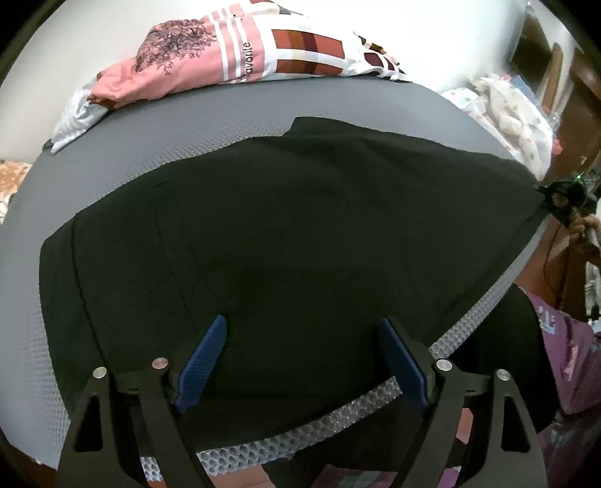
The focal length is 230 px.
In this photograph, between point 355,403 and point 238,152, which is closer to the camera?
point 355,403

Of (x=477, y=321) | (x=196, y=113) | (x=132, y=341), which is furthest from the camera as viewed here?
(x=196, y=113)

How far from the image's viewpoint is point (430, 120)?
354mm

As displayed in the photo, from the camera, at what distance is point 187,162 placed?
149 millimetres

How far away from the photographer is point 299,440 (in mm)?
97

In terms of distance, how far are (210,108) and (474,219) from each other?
14.72 inches

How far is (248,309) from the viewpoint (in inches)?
4.66

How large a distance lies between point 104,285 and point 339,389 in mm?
150

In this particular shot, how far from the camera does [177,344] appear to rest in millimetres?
102

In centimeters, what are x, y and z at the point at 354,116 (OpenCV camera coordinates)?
(8.1, -20.8, 29.7)

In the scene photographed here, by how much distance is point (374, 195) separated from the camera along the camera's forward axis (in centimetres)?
17.6

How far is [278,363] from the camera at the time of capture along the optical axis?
108mm

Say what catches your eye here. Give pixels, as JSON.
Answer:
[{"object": "grey mesh mattress", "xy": [210, 113]}]

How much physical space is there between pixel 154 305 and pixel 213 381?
53 millimetres

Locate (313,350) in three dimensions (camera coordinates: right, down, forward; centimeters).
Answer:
(0.6, 5.1, 11.4)

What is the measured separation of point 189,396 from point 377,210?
6.58 inches

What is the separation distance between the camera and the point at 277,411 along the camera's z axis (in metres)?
0.097

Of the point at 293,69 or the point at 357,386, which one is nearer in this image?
the point at 357,386
